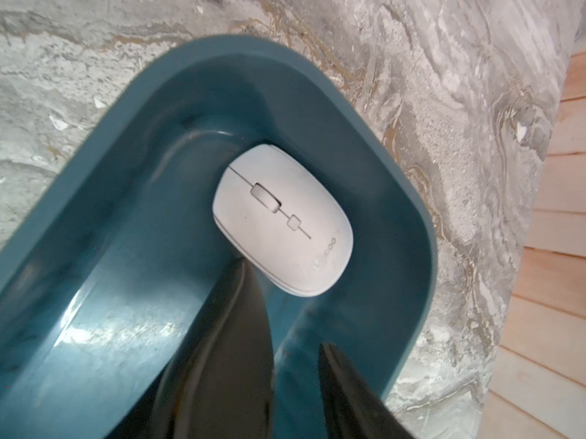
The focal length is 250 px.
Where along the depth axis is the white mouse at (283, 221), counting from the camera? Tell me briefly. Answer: Looks like 13.6 cm.
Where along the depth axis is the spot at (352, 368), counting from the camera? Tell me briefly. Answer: Looks like 8.0 cm.
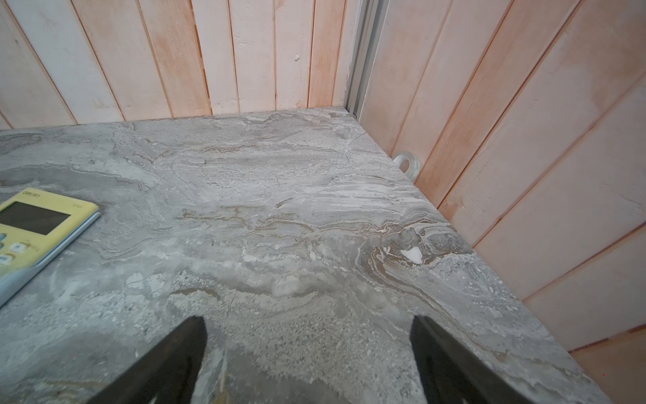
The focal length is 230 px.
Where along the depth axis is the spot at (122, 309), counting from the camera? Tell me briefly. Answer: Looks like 17.3 cm.
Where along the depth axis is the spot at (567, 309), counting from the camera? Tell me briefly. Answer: Looks like 22.1 cm.
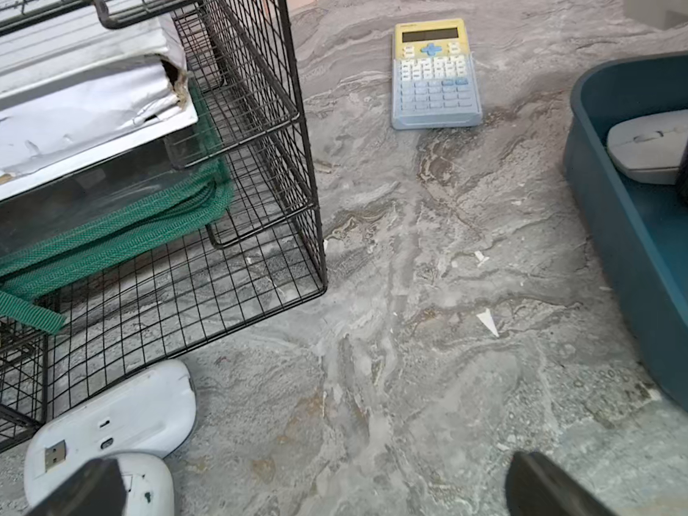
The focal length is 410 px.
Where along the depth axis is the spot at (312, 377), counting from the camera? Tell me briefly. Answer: Looks like 27.3 cm.
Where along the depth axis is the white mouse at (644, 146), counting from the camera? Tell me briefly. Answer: Looks like 32.2 cm.
